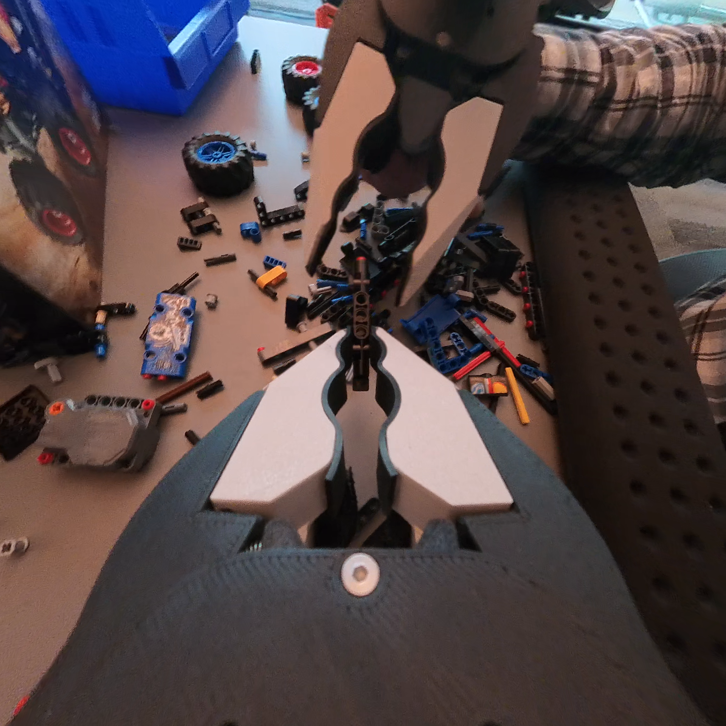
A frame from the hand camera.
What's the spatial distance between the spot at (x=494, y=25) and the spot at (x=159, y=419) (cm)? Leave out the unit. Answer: 26.3
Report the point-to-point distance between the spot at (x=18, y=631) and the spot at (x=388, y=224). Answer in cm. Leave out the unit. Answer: 33.0
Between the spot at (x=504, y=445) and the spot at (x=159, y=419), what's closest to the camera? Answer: spot at (x=504, y=445)
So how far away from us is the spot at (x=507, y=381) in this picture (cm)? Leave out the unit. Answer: 21.2
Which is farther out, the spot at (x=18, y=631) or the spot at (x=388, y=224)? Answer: spot at (x=388, y=224)
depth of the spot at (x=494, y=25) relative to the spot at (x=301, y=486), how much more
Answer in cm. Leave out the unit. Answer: 6.7
